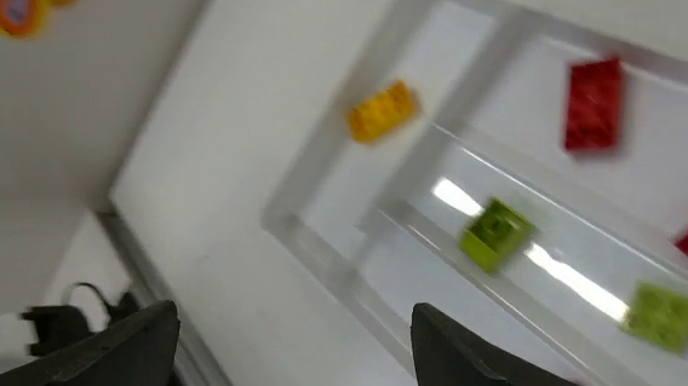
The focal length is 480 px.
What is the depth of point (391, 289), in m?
0.41
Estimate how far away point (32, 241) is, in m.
0.75
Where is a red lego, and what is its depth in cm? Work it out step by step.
Pixel: (595, 81)
Opposite edges: (590, 149), (597, 62)
Size in the image = sqrt((597 - 590)**2 + (149 - 62)**2) = 87 px
Actual size ~ 6.0 cm
Distance = focal length * actual size / size in the image = 480 * 6.0 / 87 = 33.1 cm
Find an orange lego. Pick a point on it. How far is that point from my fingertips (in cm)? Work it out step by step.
Where the fingertips would meet: at (292, 311), depth ~ 14.9 cm
Orange lego: at (390, 108), depth ~ 42.2 cm
Ahead = object depth - fingertip depth = 42.2 - 14.9 = 27.3 cm
Right of the fingertips ~ 7.7 cm
Down from the fingertips ~ -14.6 cm
Total distance = sqrt(ahead**2 + right**2 + down**2) = sqrt(27.3**2 + 7.7**2 + (-14.6)**2) = 31.9 cm
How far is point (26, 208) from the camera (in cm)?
71.0
